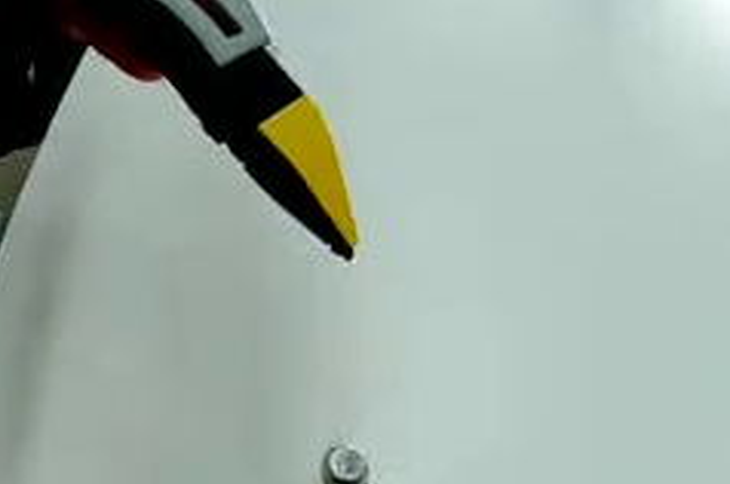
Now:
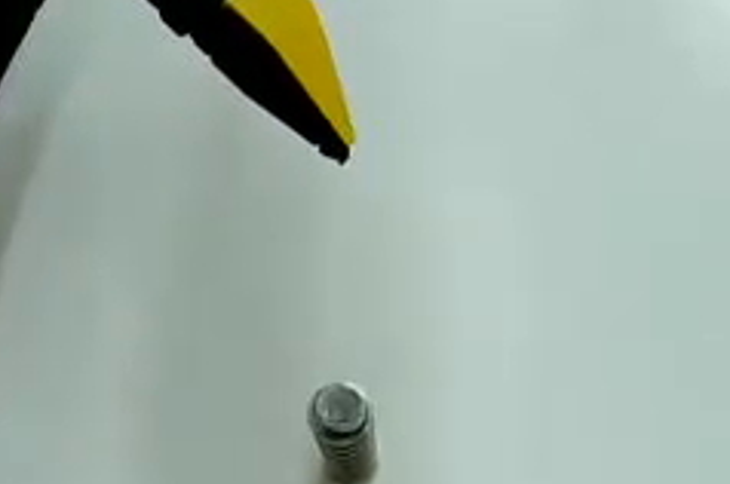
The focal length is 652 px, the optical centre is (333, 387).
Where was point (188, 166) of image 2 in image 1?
[210, 248]
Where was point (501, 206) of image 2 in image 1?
[474, 287]
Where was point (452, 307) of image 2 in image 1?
[433, 373]
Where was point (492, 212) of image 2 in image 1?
[466, 292]
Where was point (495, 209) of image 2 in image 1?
[469, 289]
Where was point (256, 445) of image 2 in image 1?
out of view
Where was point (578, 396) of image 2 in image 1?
[536, 444]
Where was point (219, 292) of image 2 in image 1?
[240, 359]
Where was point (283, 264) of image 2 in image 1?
[294, 336]
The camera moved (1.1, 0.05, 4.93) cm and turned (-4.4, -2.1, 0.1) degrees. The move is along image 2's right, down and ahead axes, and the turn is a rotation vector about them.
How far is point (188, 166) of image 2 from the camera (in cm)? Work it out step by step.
Same point in image 1: (210, 248)
Lens distortion: too large to triangulate
Estimated depth: about 25.2 cm
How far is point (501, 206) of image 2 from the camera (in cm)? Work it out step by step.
Same point in image 1: (474, 287)
Lens distortion: too large to triangulate
Estimated depth: about 23.6 cm
